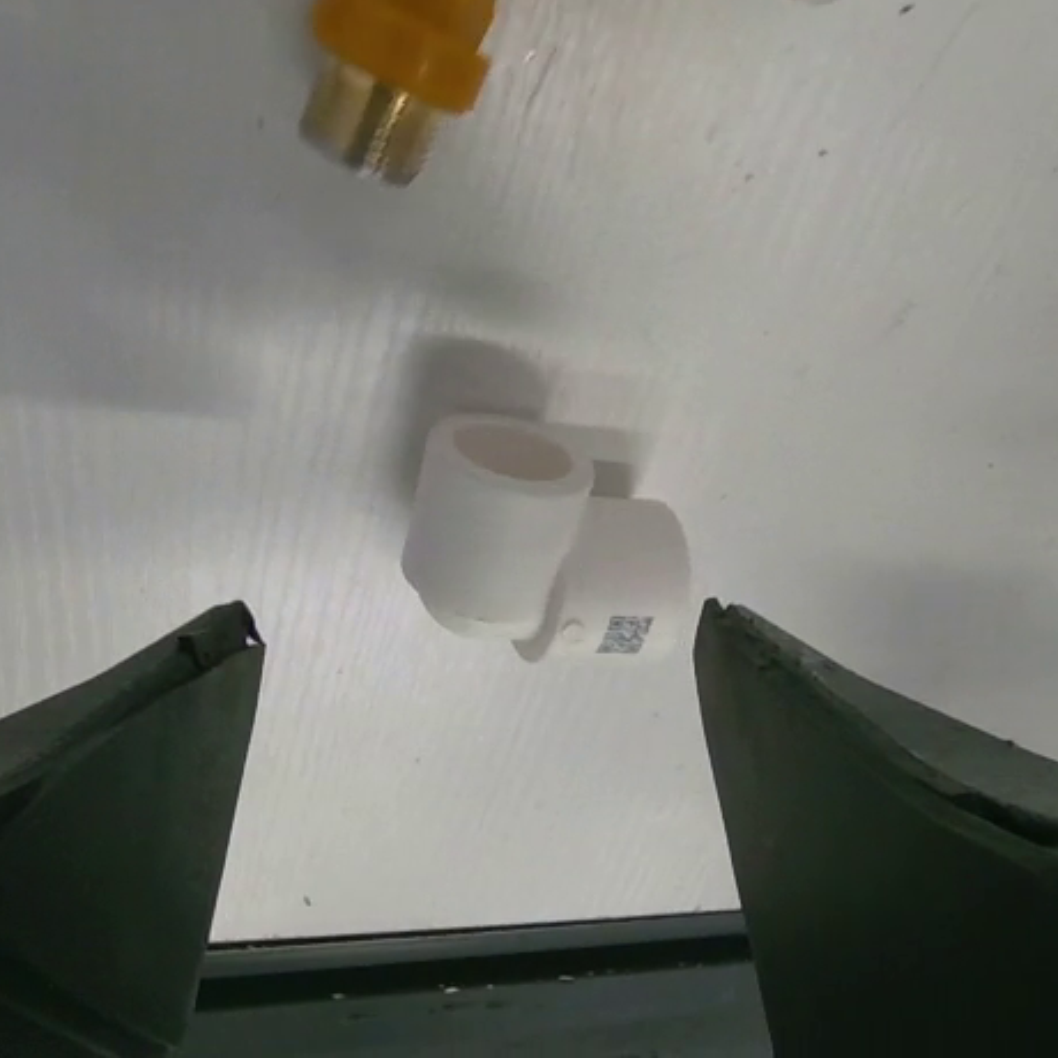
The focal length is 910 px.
Q: For a two-finger grasp, how wide is the white fitting at pixel (500, 493), in mm? Use a full sentence.
A: From the image, the width of the white fitting at pixel (500, 493) is estimated at 31 millimeters.
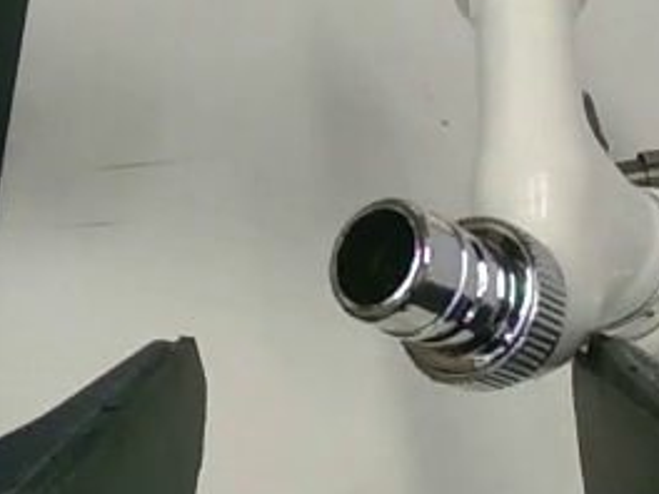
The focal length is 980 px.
Q: For a two-finger grasp, how wide is the fitting at pixel (470, 293), in mm? Use a full sentence.
A: From the image, the width of the fitting at pixel (470, 293) is estimated at 22 millimeters.
